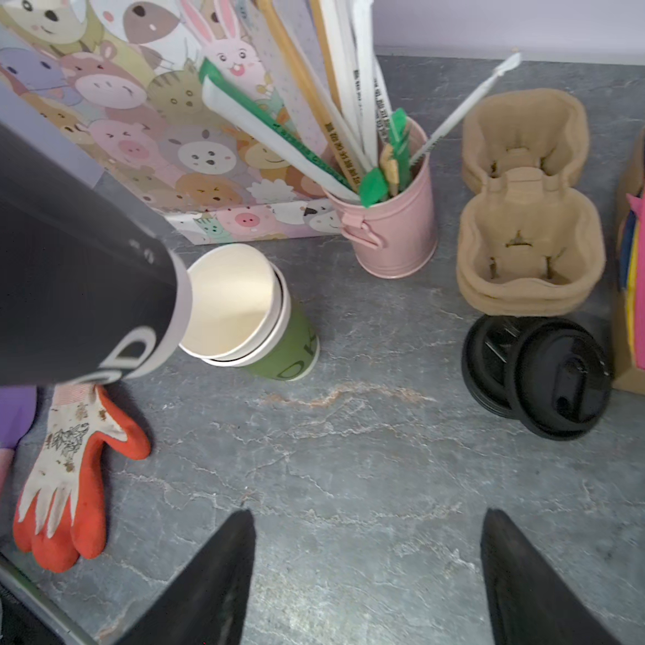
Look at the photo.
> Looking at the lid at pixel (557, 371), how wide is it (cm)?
8.1 cm
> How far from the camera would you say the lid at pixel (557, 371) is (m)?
0.282 m
